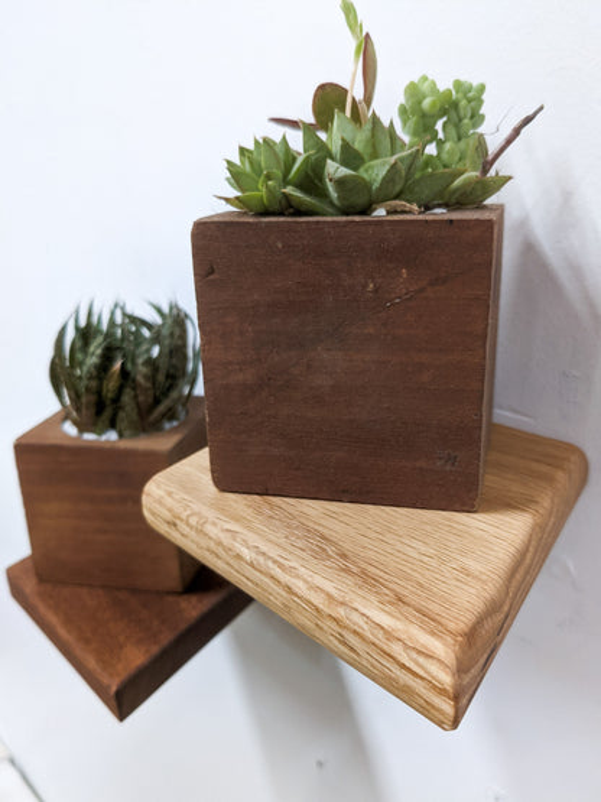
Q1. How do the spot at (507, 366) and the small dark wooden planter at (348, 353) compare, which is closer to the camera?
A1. The nearer to the camera, of the spot at (507, 366) and the small dark wooden planter at (348, 353), is the small dark wooden planter at (348, 353).

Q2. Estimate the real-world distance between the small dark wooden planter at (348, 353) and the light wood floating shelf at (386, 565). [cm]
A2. The 3D distance between the small dark wooden planter at (348, 353) and the light wood floating shelf at (386, 565) comes to 6.5 cm.

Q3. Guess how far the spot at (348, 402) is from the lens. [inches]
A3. The camera sees the spot at (348, 402) at a depth of 10.3 in.

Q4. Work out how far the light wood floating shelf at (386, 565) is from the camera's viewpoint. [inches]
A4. The distance from the camera to the light wood floating shelf at (386, 565) is 9.6 in.

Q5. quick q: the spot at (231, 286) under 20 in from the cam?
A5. Yes.

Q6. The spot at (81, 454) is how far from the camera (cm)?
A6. From where the picture was taken, the spot at (81, 454) is about 36.0 cm away.

